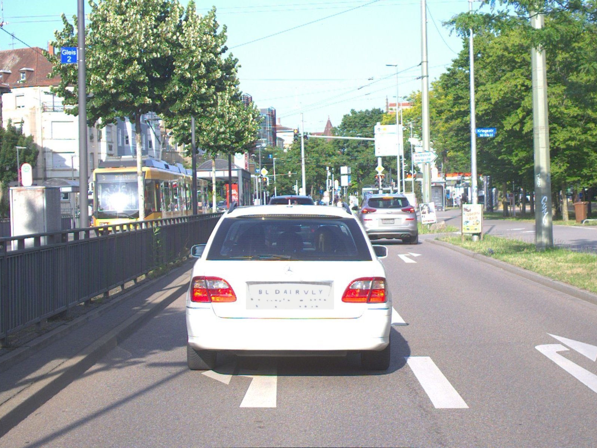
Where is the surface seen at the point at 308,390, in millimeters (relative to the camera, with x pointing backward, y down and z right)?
(-10449, 1350, 79)

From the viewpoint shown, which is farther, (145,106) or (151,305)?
(145,106)

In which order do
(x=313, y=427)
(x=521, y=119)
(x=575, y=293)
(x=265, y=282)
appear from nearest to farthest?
(x=313, y=427), (x=265, y=282), (x=575, y=293), (x=521, y=119)

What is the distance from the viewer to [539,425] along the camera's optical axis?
882 centimetres

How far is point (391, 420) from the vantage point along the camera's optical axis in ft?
29.6

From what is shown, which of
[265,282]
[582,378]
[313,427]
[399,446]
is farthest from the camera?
[582,378]

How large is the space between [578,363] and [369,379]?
224cm

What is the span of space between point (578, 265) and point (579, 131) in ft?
103

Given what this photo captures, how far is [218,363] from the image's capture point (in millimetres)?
10737

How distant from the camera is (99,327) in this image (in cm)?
1400

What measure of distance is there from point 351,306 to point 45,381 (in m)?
2.47

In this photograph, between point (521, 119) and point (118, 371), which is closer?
point (118, 371)

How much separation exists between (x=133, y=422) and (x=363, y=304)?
2.19m

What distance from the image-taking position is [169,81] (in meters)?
25.1

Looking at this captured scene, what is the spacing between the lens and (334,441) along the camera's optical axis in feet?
27.4

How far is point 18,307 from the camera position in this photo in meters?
11.3

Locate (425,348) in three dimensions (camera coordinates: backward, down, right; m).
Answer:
(-13.28, 1.28, 1.32)

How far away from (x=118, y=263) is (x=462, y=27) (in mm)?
8096

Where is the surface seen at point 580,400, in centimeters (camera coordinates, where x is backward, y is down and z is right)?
(-996, 137, 220)

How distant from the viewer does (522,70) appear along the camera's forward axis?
57564 mm

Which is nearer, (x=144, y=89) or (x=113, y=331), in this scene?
(x=113, y=331)

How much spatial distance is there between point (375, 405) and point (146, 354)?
12.1 ft

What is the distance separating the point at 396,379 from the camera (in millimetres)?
10890
